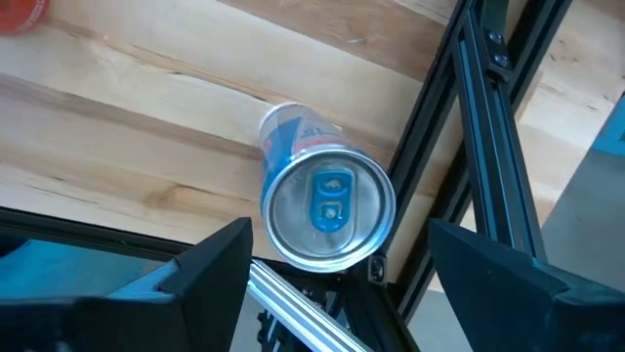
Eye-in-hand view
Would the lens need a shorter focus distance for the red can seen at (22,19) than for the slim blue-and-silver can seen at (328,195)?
no
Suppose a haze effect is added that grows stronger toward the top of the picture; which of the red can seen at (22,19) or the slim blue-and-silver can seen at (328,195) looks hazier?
the red can
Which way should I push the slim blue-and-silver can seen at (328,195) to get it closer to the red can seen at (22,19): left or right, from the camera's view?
left
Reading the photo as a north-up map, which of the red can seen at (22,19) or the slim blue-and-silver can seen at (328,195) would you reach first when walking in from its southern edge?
the slim blue-and-silver can
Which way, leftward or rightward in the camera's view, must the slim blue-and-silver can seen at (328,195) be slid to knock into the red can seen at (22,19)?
leftward
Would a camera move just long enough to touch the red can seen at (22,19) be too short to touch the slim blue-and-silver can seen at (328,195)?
no
